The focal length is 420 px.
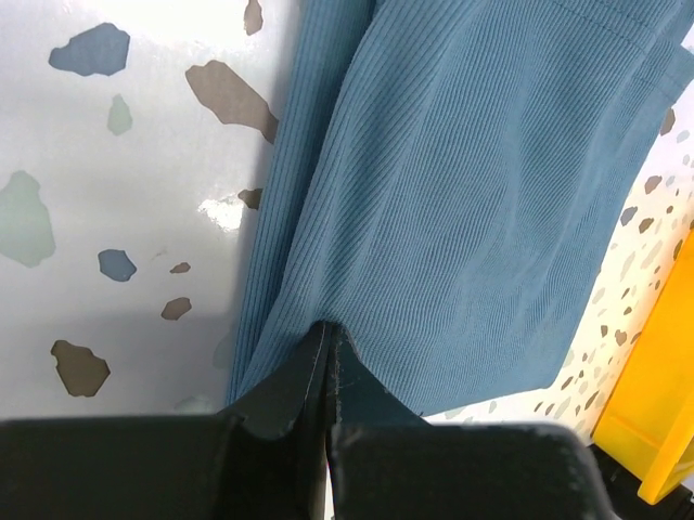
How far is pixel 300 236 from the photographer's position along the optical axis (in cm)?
12.8

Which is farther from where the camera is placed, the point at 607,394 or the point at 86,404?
the point at 607,394

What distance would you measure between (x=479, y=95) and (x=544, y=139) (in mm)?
47

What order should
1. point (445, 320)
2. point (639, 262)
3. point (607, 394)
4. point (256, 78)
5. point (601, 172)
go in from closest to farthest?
point (256, 78) < point (445, 320) < point (601, 172) < point (639, 262) < point (607, 394)

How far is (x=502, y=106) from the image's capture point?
15.8cm

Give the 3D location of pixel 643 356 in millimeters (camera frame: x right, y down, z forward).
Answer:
(245, 79, 354)

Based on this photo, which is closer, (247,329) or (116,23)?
(116,23)

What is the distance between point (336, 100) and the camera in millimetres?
124

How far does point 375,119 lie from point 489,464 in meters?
0.111

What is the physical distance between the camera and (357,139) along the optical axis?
127 mm

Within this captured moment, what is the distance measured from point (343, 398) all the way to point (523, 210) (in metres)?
0.138

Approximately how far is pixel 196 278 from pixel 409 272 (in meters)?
0.077

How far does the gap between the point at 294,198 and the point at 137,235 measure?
1.74 inches

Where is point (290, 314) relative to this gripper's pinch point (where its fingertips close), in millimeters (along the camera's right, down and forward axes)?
(-12, -8, -14)

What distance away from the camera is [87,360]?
0.112 metres

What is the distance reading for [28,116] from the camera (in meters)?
0.087

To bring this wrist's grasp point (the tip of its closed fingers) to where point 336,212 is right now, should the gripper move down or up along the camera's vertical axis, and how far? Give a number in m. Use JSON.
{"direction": "up", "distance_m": 0.040}

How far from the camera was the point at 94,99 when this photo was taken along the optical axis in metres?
0.091

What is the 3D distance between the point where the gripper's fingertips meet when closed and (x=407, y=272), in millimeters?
37

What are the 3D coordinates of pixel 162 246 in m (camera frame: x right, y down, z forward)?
(-0.051, -0.005, 0.112)

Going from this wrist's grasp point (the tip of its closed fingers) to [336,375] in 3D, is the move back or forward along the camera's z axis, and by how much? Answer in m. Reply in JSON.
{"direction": "back", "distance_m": 0.052}

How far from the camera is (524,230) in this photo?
7.54 inches

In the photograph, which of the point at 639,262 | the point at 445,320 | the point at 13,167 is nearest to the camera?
the point at 13,167

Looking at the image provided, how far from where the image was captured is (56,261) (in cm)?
9.9

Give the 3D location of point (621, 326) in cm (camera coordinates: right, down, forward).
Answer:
(20.9, 4.9, 32.7)

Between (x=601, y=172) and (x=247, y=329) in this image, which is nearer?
(x=247, y=329)

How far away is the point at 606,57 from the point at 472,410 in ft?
0.611
